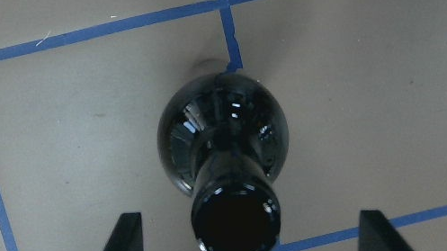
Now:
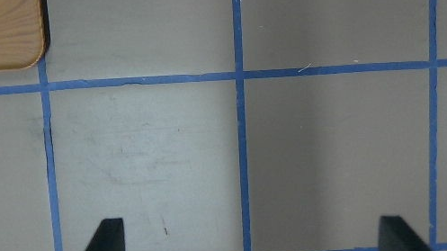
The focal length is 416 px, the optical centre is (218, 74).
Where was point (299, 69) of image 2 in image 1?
[37, 42]
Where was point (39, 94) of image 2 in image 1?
out of view
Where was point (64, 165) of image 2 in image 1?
out of view
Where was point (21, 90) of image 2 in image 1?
out of view
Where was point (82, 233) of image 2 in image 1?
out of view
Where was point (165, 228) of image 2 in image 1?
out of view
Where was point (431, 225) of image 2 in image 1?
hidden
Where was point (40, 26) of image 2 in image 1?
out of view
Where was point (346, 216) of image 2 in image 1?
[150, 230]
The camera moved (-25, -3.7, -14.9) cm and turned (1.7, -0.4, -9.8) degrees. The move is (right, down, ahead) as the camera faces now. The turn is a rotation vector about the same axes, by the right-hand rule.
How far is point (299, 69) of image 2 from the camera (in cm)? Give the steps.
Same point in image 1: (37, 42)
Lens distortion: small
Corrected for the turn = (37, 42) rotated by (-1.7, 0.4, 9.8) degrees = (48, 25)
Parallax in x = 48 - 299 = -251 px
Pixels from centre = 48 - 218 = -170 px
Depth = (focal length * move right - pixels from centre * move ahead) / parallax = (416 * (-25) - (-170) * (-14.9)) / (-251) = (-10400 - 2533) / (-251) = -12933 / (-251) = 51.5 cm
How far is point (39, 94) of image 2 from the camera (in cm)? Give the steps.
Same point in image 1: out of view, so can't triangulate
Depth ≈ 51.3 cm
